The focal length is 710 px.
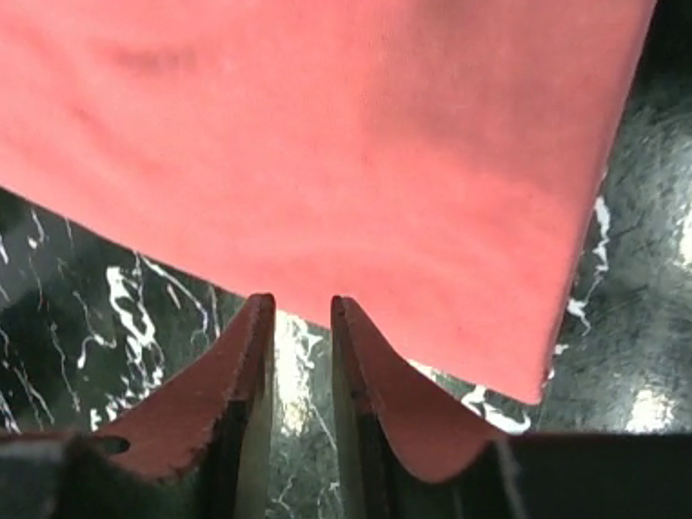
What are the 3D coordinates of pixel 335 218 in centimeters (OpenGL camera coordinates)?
(-0.3, 1.1, -19.6)

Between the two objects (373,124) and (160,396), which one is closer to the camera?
(160,396)

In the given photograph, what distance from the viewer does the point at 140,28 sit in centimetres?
18.5

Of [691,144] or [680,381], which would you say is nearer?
[691,144]

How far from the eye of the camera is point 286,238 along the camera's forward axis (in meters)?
0.208

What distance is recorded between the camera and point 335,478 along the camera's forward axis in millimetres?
311

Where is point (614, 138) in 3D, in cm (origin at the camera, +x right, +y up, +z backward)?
(6.4, 2.9, -17.2)

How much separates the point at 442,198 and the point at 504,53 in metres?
0.042

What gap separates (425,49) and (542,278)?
64mm

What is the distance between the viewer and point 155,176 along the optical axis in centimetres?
22.0

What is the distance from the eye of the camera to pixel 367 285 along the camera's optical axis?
0.676 feet

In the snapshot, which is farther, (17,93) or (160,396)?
(17,93)

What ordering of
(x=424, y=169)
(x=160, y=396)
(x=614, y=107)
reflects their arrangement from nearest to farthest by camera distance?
(x=160, y=396) < (x=614, y=107) < (x=424, y=169)

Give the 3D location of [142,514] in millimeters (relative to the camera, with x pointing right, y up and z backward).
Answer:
(-13, -17, -46)

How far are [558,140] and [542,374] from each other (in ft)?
0.218

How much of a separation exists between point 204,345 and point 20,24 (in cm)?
15.1

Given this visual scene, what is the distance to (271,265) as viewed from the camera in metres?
0.219

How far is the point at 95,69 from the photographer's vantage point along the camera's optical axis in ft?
0.677

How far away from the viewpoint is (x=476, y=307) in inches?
7.53

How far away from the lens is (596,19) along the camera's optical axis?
14.1 centimetres

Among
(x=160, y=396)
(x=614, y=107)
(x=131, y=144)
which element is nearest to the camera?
(x=160, y=396)

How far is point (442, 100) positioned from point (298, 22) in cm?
3.7

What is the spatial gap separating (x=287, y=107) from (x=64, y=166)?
0.110 metres
